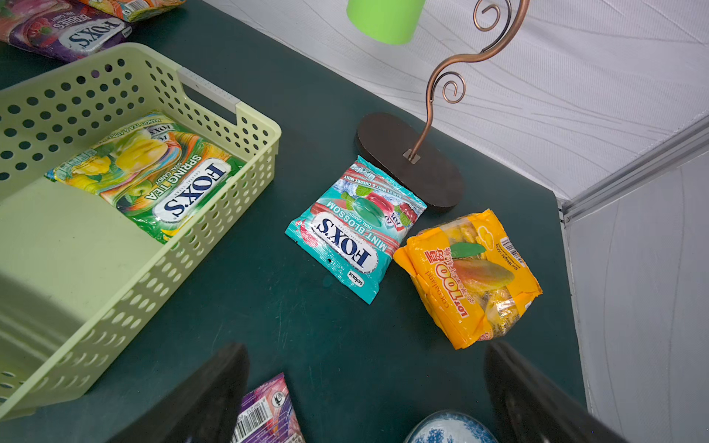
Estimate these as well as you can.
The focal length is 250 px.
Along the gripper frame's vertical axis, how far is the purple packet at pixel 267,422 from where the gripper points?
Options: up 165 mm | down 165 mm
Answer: down 165 mm
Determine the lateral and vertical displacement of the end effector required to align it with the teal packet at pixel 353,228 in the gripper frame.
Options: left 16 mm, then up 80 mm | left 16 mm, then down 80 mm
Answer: left 16 mm, then down 80 mm
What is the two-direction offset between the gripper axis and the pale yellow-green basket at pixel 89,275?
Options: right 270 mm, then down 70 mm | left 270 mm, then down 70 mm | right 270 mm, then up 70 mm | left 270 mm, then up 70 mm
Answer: left 270 mm, then down 70 mm
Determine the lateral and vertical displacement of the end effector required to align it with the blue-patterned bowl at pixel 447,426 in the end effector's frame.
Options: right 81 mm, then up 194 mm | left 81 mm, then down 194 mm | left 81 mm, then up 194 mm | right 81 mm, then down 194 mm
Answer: right 81 mm, then down 194 mm
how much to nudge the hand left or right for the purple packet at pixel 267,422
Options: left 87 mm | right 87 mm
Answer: left 87 mm
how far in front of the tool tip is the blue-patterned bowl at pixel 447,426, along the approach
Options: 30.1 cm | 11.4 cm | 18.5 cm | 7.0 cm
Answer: 7.0 cm
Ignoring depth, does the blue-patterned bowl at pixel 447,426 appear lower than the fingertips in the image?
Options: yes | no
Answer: yes
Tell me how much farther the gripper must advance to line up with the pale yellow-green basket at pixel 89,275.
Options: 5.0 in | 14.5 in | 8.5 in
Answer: 5.0 in
